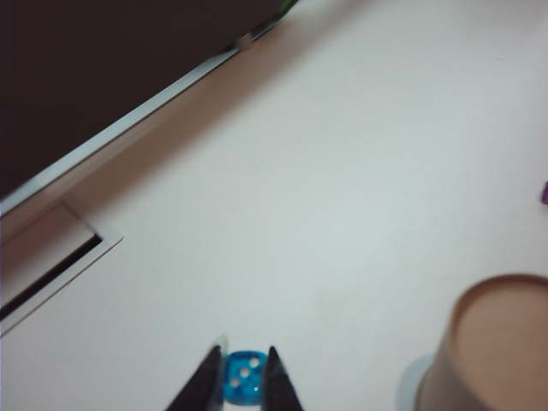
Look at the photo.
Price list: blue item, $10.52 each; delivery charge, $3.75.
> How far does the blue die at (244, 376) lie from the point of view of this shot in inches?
Around 4.0 inches
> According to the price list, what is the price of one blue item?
$10.52
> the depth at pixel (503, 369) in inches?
Around 4.5 inches
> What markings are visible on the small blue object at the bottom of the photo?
Light-coloured dots
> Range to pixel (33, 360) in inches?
Around 10.5 inches
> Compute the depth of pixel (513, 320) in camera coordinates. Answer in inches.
Around 4.9 inches
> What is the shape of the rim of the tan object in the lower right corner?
The rim of the tan object is round.
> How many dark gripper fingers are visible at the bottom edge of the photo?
Two fingers
